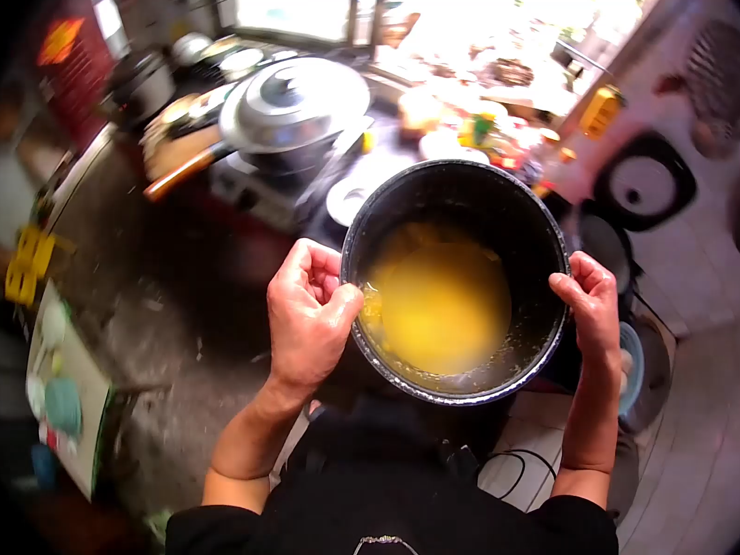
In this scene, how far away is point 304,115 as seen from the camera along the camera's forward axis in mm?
542

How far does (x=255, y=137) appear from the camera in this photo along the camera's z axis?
0.532 metres

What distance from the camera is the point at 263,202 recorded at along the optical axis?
61.3cm

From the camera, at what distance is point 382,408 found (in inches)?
35.06

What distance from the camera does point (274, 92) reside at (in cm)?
51.8

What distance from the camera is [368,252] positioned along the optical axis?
0.364 m

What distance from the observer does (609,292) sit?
0.699ft

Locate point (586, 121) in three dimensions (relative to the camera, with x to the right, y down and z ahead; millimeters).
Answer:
(510, -378, 456)

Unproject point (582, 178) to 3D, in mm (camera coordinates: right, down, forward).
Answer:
(536, -254, 546)

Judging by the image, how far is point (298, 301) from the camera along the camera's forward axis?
203mm

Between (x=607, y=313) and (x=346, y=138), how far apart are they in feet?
2.123

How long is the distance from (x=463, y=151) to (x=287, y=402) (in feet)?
2.292

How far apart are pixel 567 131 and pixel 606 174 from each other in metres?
0.153

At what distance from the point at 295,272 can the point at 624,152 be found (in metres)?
0.762

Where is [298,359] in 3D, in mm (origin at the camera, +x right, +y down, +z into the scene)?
(-51, 58, 194)

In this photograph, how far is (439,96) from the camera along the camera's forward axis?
25.83 inches
